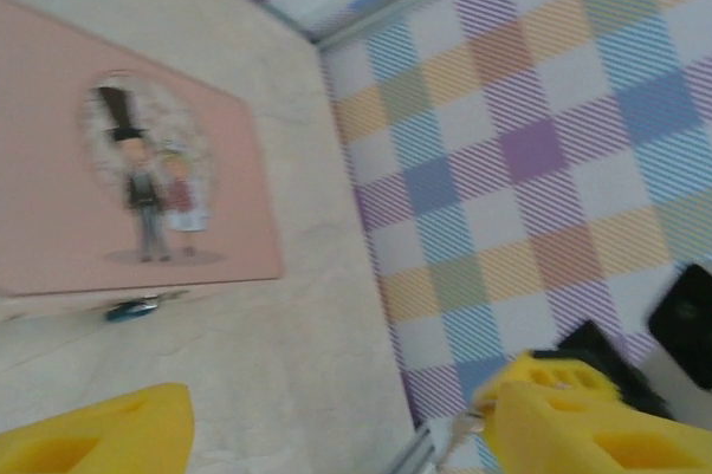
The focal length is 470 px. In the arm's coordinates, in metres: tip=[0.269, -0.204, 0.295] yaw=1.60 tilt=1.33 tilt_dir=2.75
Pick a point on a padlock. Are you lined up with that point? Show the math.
Padlock: pixel (131, 309)
Going straight down, the gripper lands: left of the image
Gap right in the image ≈ 0.094 m
Gap up in the image ≈ 0.123 m
Image right, in the arm's axes = (cos(yaw), sin(yaw)) = (cos(1.60), sin(1.60)) = (-0.029, 1.000)
Image up, in the arm's axes = (-sin(yaw), cos(yaw)) = (-1.000, -0.029)
Move = gap right · image right + gap up · image up = 0.094 · (-0.029, 1.000) + 0.123 · (-1.000, -0.029) = (-0.126, 0.090) m
New position = tip + move = (0.269, -0.204) + (-0.126, 0.090) = (0.143, -0.114) m
Distance to move = √((-0.126)² + 0.090²) = 0.155 m
Lined up (within 0.02 m)? 0.155 ≥ 0.02, so no
